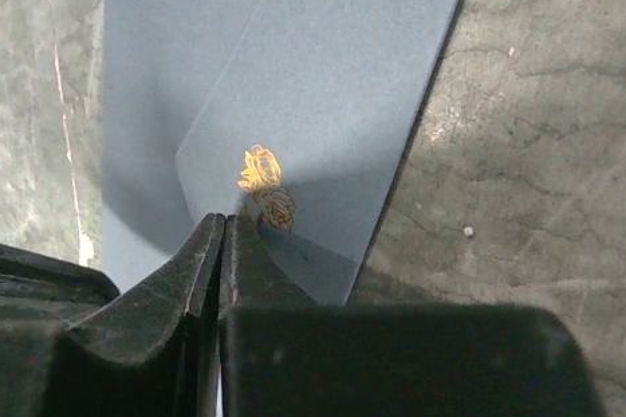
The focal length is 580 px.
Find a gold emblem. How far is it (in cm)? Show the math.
Location: (275, 204)
Endpoints: (247, 151), (280, 230)
Size in the image = sqrt((280 - 247)^2 + (230 - 151)^2) = 86 px
Real size ≈ 2.1 cm
Distance = focal length * real size / size in the image = 580 * 2.1 / 86 = 14.2 cm
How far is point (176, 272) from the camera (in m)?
0.103
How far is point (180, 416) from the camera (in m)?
0.062
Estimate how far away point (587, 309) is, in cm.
9.0
